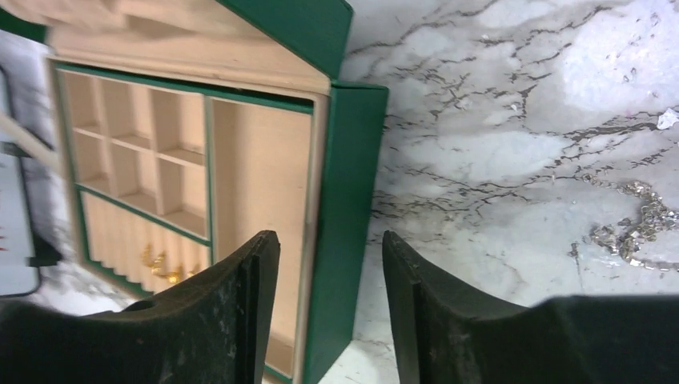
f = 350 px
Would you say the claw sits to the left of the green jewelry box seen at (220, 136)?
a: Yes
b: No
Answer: b
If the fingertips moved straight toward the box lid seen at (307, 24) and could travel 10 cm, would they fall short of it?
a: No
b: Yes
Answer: a
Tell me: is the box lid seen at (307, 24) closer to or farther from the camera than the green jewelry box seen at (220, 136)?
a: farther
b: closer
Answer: b
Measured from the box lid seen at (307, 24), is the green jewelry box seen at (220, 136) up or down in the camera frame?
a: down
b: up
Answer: a
